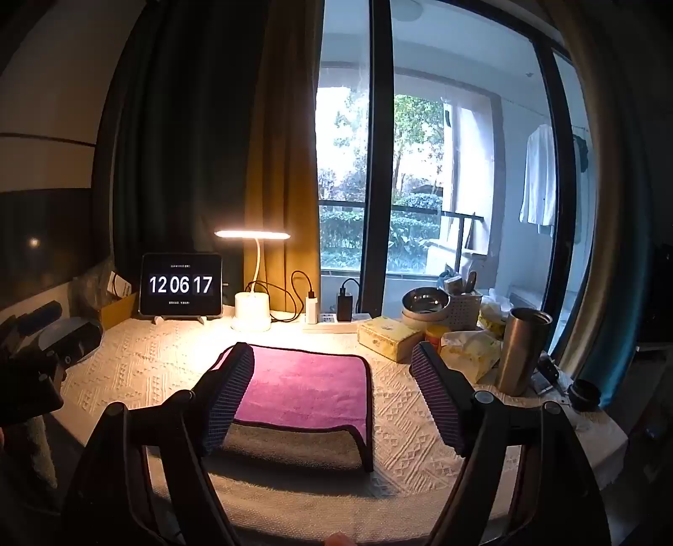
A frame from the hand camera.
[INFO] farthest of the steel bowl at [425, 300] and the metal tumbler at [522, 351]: the steel bowl
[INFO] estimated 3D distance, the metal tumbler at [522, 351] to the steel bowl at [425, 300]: 297 mm
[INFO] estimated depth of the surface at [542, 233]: 1472 mm
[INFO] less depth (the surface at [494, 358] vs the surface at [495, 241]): the surface at [494, 358]
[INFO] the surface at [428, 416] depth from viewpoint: 340 mm
